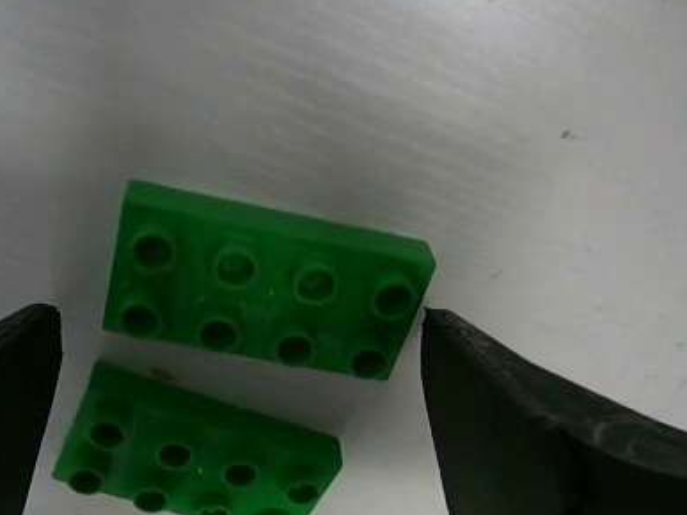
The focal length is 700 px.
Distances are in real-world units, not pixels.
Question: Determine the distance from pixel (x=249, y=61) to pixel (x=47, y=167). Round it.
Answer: 5 cm

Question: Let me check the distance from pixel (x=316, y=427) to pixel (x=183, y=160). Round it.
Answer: 8 cm

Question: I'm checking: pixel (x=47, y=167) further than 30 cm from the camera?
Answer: no

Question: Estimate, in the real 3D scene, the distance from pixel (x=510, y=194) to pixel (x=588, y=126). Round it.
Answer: 2 cm

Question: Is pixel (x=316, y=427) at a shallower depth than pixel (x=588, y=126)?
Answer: no

